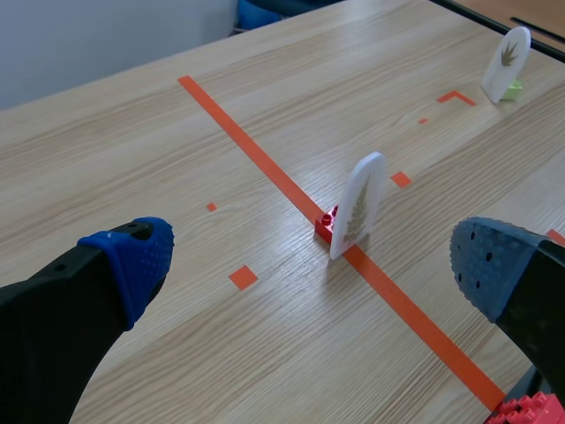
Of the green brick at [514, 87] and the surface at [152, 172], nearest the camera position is the surface at [152, 172].
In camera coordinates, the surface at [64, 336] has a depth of 0.073m.
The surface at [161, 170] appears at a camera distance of 0.395m.
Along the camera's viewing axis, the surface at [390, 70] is 0.536m out.
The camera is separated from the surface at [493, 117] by 0.477m.
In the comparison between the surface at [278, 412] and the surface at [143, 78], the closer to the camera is the surface at [278, 412].
